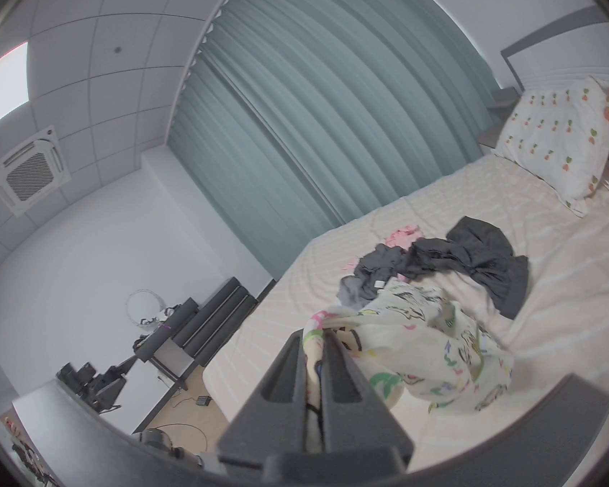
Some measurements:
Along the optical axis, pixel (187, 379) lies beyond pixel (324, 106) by 64 cm.
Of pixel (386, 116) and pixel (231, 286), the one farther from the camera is pixel (231, 286).
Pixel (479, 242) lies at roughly 37 cm from the camera.
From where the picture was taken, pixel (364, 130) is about 123 cm away.
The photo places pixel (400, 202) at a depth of 109 cm.
